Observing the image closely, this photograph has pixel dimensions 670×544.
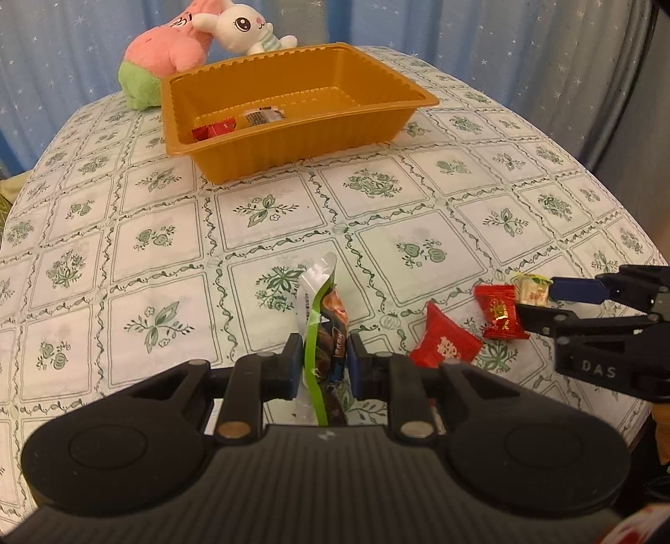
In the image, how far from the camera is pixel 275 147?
0.862ft

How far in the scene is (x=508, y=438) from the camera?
0.05m

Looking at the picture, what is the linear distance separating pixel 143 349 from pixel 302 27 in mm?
736

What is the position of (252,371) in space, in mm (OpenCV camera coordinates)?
(-22, 32, 87)

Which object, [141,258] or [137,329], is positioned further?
[141,258]

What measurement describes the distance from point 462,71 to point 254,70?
0.74 meters

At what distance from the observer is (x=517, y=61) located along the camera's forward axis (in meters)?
0.66

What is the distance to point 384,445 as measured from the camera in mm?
56

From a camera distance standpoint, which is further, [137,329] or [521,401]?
[137,329]

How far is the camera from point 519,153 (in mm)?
341

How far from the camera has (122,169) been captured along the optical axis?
0.30 metres

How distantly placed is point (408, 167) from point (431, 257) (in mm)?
117

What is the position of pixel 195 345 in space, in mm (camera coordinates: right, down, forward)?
(-83, 51, 181)

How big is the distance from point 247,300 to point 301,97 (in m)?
0.32

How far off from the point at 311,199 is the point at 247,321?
122mm

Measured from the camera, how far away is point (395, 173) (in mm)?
292

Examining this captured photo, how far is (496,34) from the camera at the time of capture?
61.5 cm

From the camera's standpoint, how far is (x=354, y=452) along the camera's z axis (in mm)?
54

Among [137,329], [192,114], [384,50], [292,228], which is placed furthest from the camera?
[384,50]

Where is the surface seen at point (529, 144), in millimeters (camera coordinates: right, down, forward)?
(298, -175, 361)

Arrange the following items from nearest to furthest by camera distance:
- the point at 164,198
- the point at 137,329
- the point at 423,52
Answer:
the point at 137,329 → the point at 164,198 → the point at 423,52

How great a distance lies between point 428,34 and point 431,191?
0.76 meters
